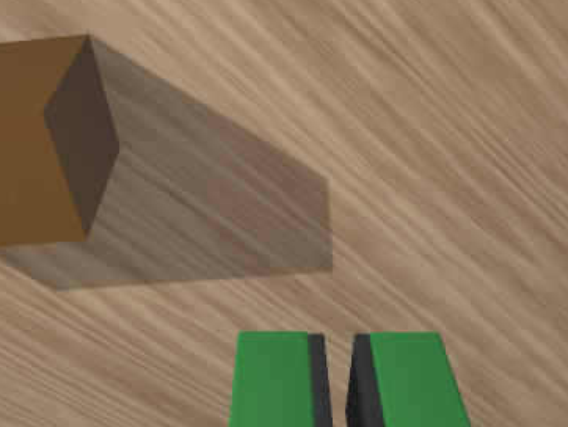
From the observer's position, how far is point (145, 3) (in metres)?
0.118

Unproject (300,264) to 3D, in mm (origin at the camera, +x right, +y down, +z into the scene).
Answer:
(4, 13, 161)

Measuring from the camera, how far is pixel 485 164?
0.143 meters

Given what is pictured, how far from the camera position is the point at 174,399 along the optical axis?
0.640 feet

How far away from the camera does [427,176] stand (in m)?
0.145

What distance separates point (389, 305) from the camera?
171 mm

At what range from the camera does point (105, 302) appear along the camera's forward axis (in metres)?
0.169

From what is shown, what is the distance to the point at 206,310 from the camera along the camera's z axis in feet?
0.561

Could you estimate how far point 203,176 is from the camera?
14.4 centimetres

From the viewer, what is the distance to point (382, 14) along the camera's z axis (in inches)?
4.75
